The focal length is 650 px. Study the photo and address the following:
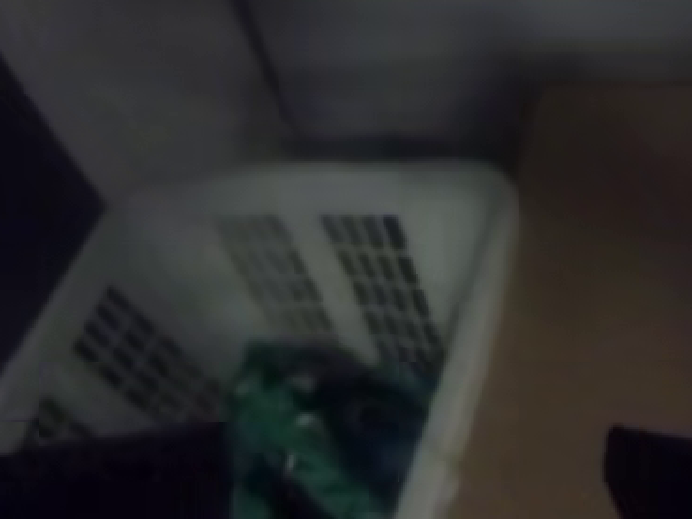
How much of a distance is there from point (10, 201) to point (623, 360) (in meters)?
1.001

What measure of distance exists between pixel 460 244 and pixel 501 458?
20.1 cm

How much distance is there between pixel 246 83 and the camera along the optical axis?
2.781 ft

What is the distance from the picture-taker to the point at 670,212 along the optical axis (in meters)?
0.387

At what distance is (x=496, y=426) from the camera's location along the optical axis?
0.332 m

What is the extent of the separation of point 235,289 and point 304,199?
16.8 cm

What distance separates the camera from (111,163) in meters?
1.127

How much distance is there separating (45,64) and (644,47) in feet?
3.017

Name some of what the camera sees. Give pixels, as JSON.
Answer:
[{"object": "green cloth", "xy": [280, 433]}]

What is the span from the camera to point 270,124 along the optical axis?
0.890 metres

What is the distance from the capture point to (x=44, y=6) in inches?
34.77

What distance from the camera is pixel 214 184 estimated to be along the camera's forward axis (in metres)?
0.595

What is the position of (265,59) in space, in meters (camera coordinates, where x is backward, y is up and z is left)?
(-0.801, 0.257, 0.107)

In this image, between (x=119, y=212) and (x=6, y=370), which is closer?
(x=6, y=370)

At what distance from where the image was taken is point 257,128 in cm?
90.5

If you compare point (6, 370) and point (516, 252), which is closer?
point (516, 252)

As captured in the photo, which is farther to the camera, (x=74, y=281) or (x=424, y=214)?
(x=74, y=281)

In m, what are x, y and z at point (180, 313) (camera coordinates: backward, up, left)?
(-0.672, -0.057, 0.176)
